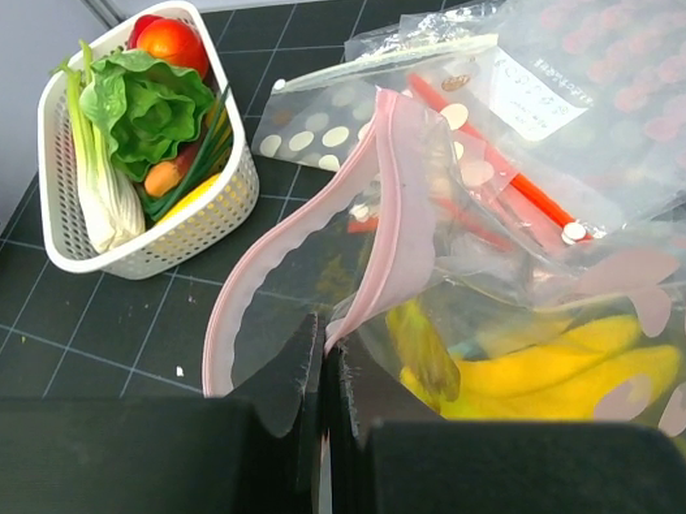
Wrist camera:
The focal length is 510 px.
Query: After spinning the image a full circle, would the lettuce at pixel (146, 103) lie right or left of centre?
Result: Left
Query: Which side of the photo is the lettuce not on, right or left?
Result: Right
